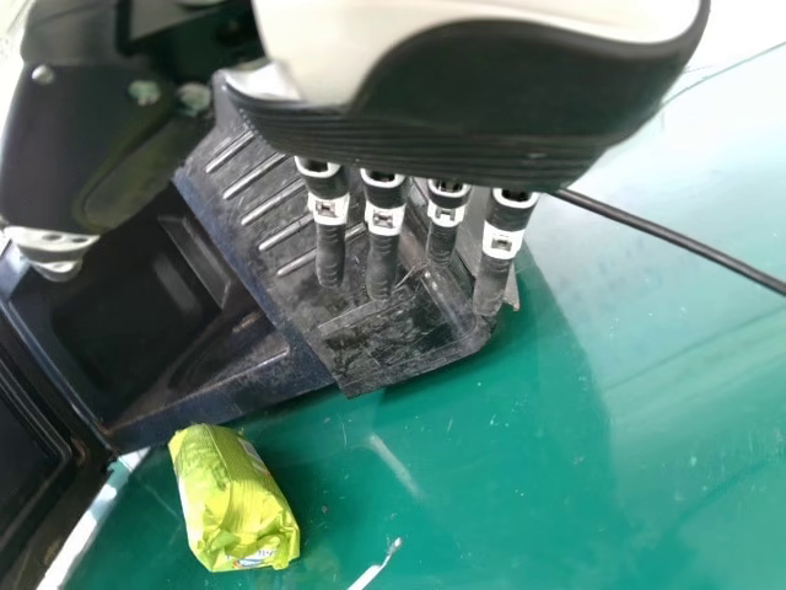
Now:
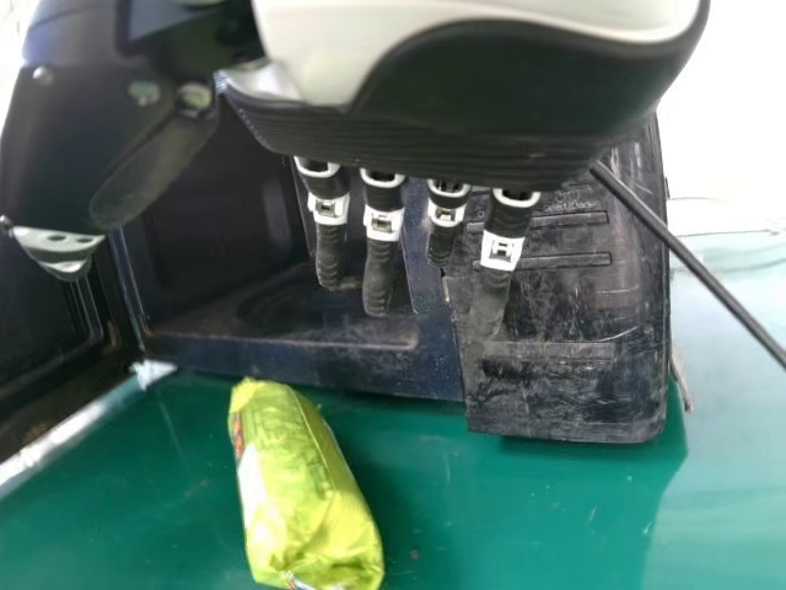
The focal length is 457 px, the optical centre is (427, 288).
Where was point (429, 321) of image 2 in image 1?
[286, 328]
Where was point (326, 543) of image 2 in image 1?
[242, 523]
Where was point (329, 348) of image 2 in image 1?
[233, 380]
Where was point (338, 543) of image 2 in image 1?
[252, 520]
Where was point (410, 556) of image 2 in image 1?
[321, 511]
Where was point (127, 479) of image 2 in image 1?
[128, 552]
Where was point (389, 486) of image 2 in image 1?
[304, 467]
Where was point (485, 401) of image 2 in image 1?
[346, 370]
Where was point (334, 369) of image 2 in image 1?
[246, 395]
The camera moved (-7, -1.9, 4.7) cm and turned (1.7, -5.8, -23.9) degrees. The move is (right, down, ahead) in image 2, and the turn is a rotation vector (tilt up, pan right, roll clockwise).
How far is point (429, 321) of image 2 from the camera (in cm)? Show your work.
Same point in image 1: (286, 328)
Lens distortion: small
Corrected for the turn = (286, 328) rotated by (-1.7, 5.8, 23.9) degrees = (327, 290)
Shift in x = 327 − 429 = -102 px
Pixels from centre = 327 − 427 = -100 px
Depth = (focal length × move right − pixels from centre × move ahead) / shift = (457 × (-7) − (-100) × 4.7) / (-102) = (-3199 − (-470)) / (-102) = -2729 / (-102) = 26.8 cm
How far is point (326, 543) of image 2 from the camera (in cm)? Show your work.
Same point in image 1: (242, 523)
Lens distortion: too large to triangulate
Depth ≈ 15.0 cm
